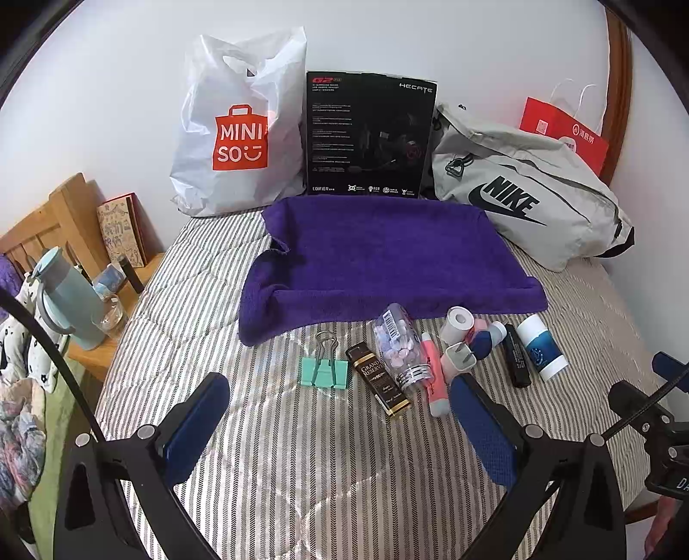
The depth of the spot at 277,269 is 12 in.
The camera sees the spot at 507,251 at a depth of 13 in.
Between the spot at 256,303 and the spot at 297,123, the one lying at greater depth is the spot at 297,123.
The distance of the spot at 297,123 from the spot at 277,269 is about 10 in.
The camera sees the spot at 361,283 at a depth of 12 in.
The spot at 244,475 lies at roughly 7 in from the camera.
